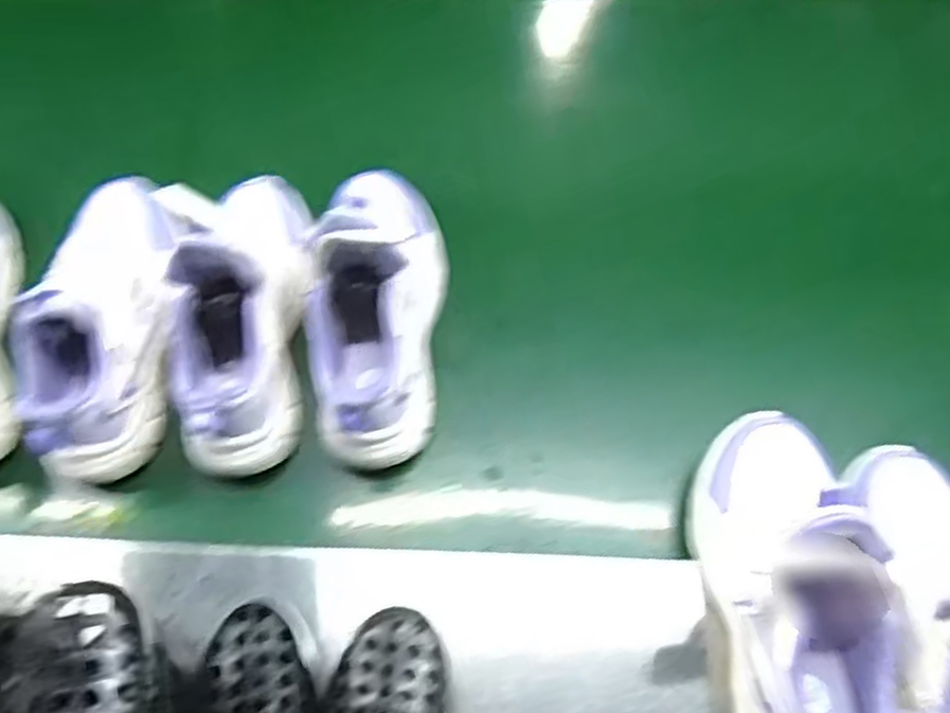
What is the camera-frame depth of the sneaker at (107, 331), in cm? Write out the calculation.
Opposite edges: (115, 179), (88, 484)
Real span parallel to the image plane ≈ 23.5 cm
Apparent span = √((115 - 88)² + (484 - 179)²) = 306 px
Focal length ≈ 840 px
Distance = focal length × real span / apparent span = 840 × 23.5 / 306 = 64.5 cm
